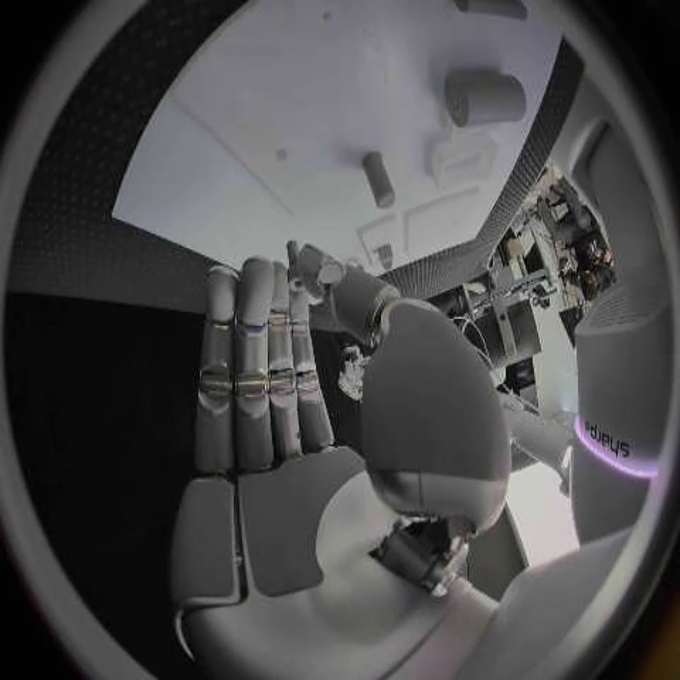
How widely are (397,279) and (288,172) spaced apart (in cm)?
36.8

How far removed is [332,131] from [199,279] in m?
0.233

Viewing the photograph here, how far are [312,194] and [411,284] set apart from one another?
1.379ft

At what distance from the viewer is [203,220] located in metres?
0.142

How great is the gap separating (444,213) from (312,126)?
211mm

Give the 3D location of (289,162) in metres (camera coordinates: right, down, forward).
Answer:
(-0.035, -0.108, 0.119)

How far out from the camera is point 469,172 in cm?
15.3

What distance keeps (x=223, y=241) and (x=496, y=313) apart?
4.891 ft

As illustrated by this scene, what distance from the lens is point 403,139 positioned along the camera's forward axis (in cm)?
12.2

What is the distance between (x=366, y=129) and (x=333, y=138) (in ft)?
0.086

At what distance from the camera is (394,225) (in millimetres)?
236

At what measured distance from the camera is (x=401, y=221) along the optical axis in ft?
0.756

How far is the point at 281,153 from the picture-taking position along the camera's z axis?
0.110m

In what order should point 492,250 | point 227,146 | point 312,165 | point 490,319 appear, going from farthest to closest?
point 490,319, point 492,250, point 312,165, point 227,146

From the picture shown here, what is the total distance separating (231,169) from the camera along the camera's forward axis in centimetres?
11.0

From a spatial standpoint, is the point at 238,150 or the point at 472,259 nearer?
the point at 238,150

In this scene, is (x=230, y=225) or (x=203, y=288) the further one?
(x=203, y=288)

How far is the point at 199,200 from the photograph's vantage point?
0.395 feet

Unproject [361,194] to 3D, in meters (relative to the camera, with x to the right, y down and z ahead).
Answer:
(0.028, -0.120, 0.176)

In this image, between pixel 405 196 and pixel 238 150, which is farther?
pixel 405 196

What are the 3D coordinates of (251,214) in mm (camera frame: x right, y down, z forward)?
(-81, -97, 160)

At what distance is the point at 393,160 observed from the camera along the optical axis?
0.142 metres

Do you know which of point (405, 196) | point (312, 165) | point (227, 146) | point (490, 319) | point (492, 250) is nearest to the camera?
point (227, 146)
